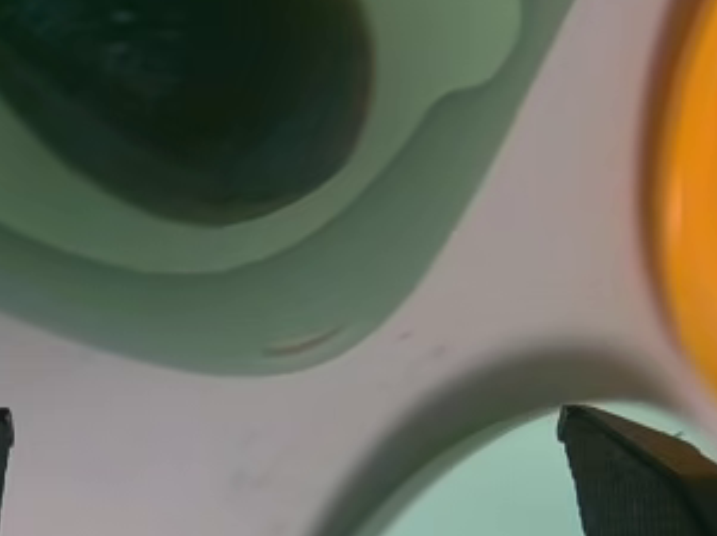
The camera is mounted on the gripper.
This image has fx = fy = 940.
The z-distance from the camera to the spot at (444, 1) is twenty-three centimetres.
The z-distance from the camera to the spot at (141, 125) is seventeen centimetres.
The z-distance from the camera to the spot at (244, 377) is twenty-three centimetres.
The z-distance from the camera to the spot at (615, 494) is twelve centimetres.
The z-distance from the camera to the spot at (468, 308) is twenty-six centimetres.
